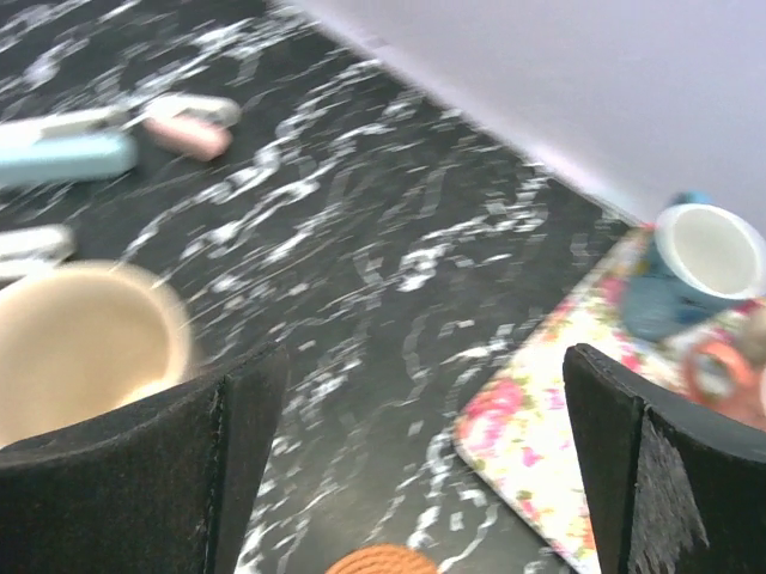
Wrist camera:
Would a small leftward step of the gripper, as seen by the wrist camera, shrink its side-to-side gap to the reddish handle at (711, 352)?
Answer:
no
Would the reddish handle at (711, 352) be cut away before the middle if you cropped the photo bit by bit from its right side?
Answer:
yes
